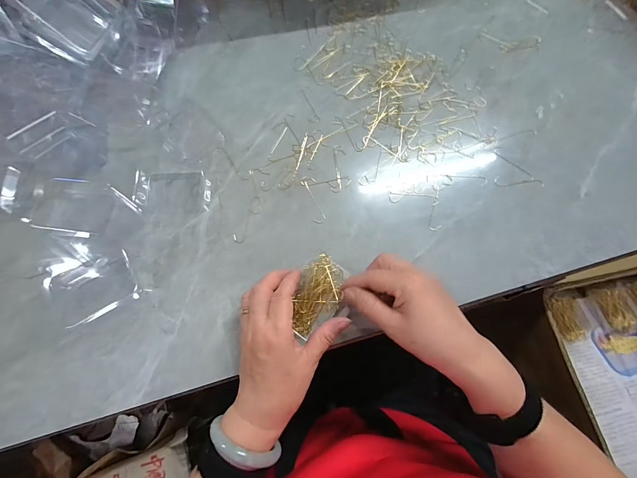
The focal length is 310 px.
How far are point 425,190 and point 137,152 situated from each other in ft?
1.230

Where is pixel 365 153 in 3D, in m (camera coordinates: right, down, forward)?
(0.063, -0.114, 0.407)

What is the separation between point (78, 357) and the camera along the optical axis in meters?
0.316

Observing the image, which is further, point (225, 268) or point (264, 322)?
point (225, 268)

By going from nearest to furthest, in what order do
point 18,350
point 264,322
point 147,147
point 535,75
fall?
point 264,322
point 18,350
point 147,147
point 535,75

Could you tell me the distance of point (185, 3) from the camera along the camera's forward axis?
481 millimetres

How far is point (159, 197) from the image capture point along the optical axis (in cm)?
37.7

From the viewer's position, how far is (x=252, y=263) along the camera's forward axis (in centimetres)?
35.4

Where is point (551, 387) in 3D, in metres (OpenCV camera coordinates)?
(0.321, 0.205, 0.422)

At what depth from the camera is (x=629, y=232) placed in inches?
15.31

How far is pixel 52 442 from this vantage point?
1.673 ft

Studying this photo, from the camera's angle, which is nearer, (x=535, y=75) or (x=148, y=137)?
(x=148, y=137)

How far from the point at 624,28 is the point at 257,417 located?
81.6 centimetres

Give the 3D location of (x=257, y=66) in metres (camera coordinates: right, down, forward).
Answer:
(-0.090, -0.254, 0.453)

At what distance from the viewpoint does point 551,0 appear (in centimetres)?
52.8

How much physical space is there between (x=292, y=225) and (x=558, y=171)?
1.190 feet

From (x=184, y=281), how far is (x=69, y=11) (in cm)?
39.5

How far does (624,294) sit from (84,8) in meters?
0.965

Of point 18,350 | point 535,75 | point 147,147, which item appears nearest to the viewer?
point 18,350

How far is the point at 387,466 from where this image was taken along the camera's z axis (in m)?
0.270

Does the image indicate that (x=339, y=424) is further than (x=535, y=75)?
No

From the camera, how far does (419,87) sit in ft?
1.475

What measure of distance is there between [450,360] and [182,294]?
0.276 metres
